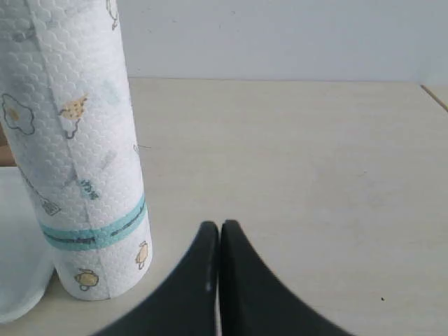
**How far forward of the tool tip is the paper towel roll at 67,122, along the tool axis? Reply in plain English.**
Only counting the approach direction, the paper towel roll at 67,122 is forward of the fingertip plane by 3.8 in.

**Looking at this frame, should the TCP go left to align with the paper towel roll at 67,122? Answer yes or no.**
yes

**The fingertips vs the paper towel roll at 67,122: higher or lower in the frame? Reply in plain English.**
In the frame, the fingertips appear lower than the paper towel roll at 67,122.

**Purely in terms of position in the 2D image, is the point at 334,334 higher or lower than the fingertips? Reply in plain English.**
In the 2D image, the point at 334,334 appears lower than the fingertips.

